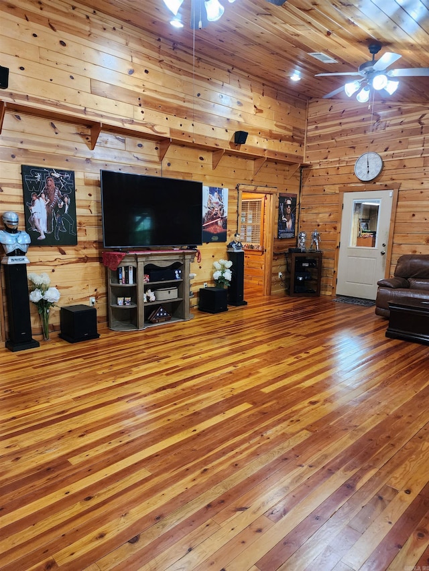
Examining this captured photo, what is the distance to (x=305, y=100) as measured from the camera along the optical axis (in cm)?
743

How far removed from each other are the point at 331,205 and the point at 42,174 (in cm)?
539

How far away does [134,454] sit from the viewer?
223 cm

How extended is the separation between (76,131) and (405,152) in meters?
5.30

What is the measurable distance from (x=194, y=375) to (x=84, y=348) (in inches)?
58.0

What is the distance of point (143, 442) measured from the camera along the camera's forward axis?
2.36m

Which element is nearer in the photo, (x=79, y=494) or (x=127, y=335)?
(x=79, y=494)

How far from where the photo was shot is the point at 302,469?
2115 mm

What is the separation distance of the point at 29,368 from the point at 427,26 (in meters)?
4.98

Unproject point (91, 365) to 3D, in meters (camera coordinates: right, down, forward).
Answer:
(-1.23, 0.80, 3.66)

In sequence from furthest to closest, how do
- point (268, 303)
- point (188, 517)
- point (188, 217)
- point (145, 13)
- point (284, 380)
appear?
point (268, 303) → point (188, 217) → point (145, 13) → point (284, 380) → point (188, 517)

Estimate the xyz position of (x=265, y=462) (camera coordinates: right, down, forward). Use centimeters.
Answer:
(30, 106, 217)

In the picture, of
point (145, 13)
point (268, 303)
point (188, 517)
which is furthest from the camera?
point (268, 303)

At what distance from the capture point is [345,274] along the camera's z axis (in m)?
7.32

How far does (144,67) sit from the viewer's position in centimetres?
495

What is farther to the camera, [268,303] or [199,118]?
[268,303]

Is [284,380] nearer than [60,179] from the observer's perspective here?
Yes

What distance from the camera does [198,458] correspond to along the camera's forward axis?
221cm

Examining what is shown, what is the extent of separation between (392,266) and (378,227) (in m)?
0.74

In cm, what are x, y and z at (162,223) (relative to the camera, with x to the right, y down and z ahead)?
(-74, -88, 519)

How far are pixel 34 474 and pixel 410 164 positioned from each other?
6786mm

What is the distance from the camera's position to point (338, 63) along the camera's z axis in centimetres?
518

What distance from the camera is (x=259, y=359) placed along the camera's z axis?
3.88 metres
